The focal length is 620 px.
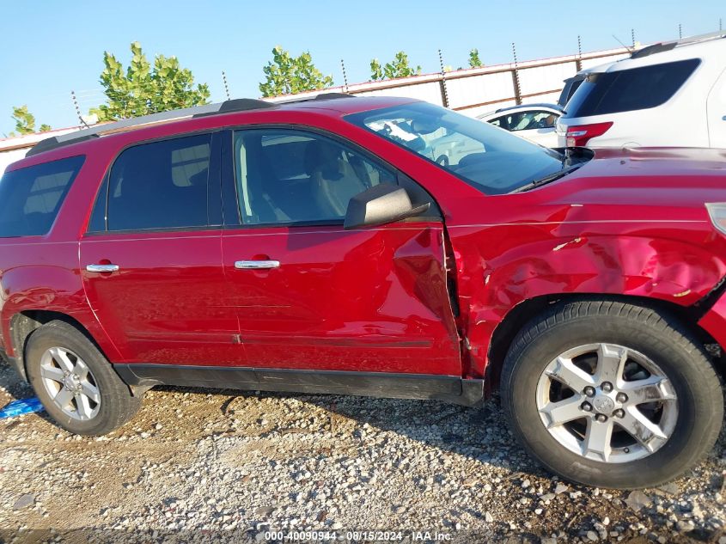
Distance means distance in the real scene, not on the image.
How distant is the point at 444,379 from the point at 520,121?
35.3ft

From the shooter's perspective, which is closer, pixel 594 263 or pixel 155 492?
pixel 594 263

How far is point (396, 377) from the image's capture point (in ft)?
9.85

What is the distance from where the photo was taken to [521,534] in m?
2.52

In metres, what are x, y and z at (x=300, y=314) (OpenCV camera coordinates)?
(-0.31, 0.21, 3.07)

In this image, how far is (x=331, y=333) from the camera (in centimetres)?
305

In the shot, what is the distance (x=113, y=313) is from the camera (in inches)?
145

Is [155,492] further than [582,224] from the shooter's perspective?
Yes

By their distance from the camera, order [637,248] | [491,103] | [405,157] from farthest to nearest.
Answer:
1. [491,103]
2. [405,157]
3. [637,248]

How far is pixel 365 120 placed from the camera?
3.13 meters

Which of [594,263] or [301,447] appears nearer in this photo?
[594,263]

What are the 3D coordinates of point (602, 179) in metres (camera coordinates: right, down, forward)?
(1.03, -0.40, 2.67)

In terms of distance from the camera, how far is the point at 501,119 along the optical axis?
1265cm

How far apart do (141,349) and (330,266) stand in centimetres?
150

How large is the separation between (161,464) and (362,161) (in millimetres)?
2118

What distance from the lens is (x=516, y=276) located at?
256cm

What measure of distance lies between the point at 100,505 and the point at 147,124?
7.66ft

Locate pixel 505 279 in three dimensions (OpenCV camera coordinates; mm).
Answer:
(594, 32, 2584)

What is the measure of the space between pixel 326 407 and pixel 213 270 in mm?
1236

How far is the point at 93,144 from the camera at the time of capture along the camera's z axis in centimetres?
385

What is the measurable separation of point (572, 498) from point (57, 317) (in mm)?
3331

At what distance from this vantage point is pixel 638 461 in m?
2.55

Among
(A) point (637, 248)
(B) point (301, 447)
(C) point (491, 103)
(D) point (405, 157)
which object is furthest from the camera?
(C) point (491, 103)
